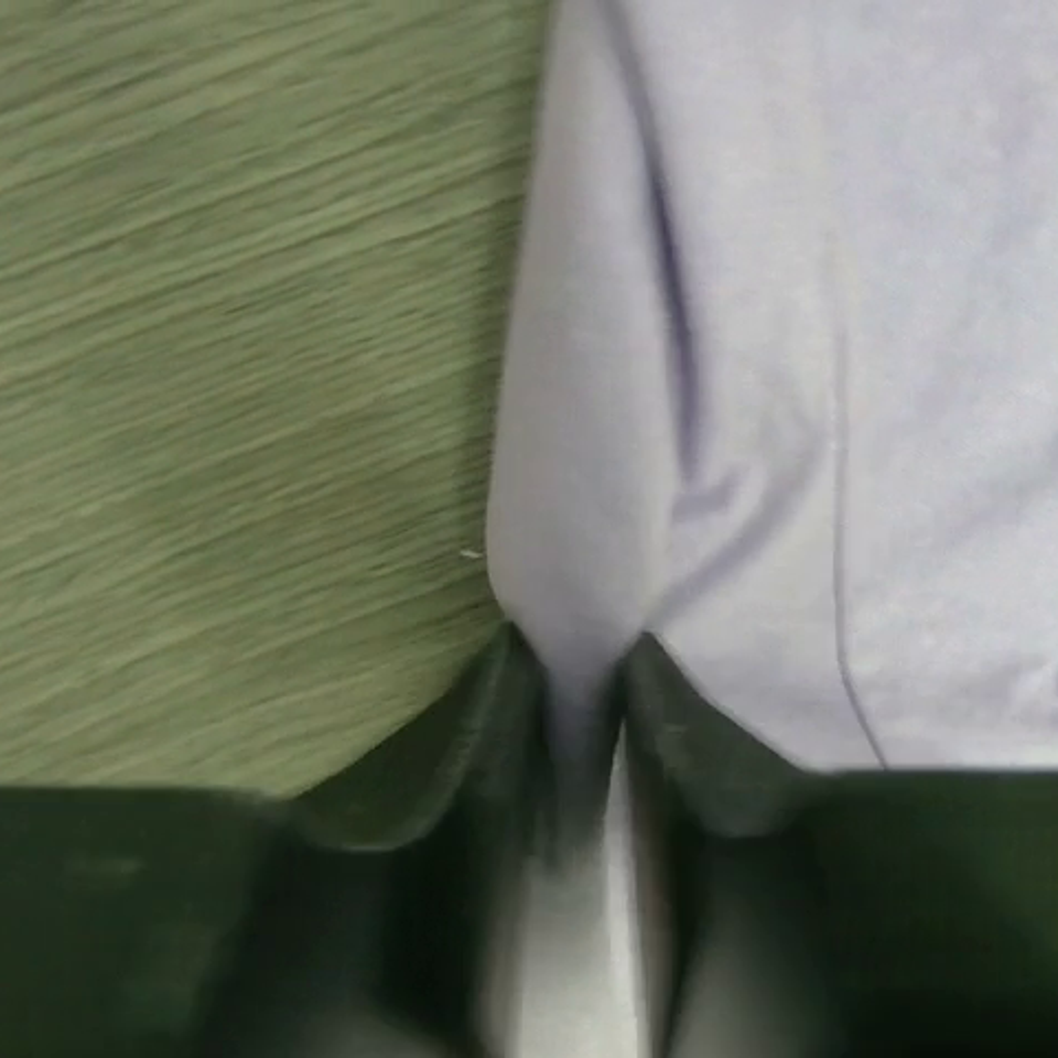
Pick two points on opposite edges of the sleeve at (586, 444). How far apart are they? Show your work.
Real size ≈ 11.4 cm
Edge pixels: (559, 748), (624, 41)
Apparent size = √((624 − 559)² + (748 − 41)²) = 710 px
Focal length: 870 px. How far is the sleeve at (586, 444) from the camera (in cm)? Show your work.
Distance from the camera = focal length × real size / apparent size = 870 × 11.4 / 710 = 14.0 cm
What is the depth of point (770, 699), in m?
0.16
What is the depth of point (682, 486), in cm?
14.7
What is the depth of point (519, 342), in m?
0.14
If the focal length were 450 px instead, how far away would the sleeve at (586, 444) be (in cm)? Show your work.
Distance from the camera = focal length × real size / apparent size = 450 × 11.4 / 710 = 7.2 cm
